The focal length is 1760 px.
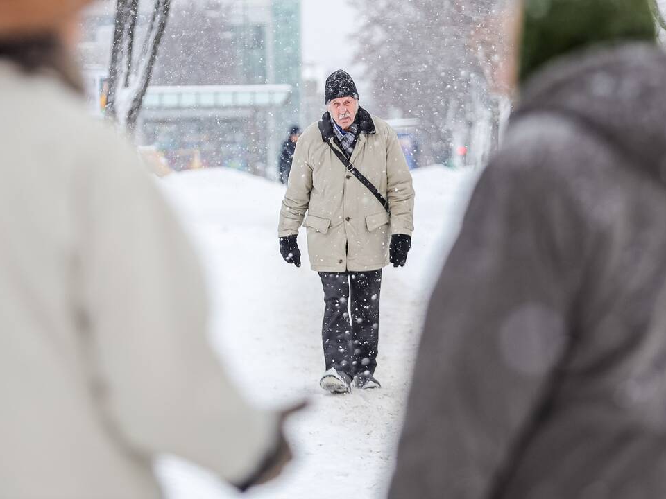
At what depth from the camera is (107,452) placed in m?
2.52

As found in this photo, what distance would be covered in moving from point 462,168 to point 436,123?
817 cm

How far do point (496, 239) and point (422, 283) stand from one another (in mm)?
18217

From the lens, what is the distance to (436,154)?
182 feet

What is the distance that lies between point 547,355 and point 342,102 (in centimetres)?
930

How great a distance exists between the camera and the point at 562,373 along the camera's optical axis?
2.68 metres

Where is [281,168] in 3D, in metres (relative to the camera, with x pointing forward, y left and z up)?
(22.24, 0.65, 1.03)

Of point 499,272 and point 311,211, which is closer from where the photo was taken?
point 499,272

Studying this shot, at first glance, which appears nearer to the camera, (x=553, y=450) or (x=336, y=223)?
(x=553, y=450)

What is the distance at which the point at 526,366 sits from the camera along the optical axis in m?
2.59

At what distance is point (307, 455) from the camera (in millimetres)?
9530

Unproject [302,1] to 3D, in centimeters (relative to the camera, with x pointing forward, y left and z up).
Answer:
(3934, 67, 556)

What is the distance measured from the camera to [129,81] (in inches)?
632

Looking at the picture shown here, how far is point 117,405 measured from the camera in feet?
8.06

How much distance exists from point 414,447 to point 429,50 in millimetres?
46303

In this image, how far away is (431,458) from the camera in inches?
106

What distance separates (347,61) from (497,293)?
4824 cm

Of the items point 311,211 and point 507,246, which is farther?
point 311,211

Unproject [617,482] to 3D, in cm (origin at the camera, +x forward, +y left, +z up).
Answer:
(266, -43, -35)

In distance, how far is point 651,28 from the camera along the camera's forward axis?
2874 mm

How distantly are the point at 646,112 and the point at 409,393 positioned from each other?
60 cm
